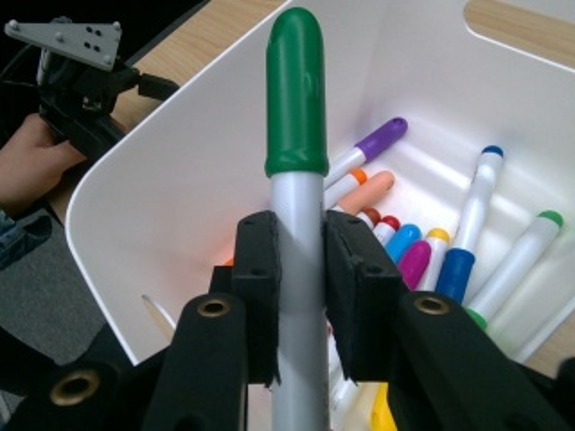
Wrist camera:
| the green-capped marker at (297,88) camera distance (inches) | 3.8 |
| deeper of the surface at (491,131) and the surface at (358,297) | surface at (491,131) |
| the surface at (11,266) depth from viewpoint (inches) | 43.8 |
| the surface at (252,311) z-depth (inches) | 2.9 |
